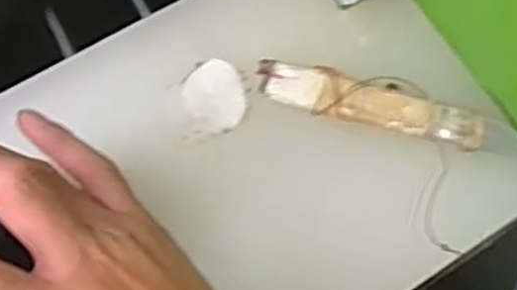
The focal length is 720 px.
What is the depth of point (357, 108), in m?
0.453
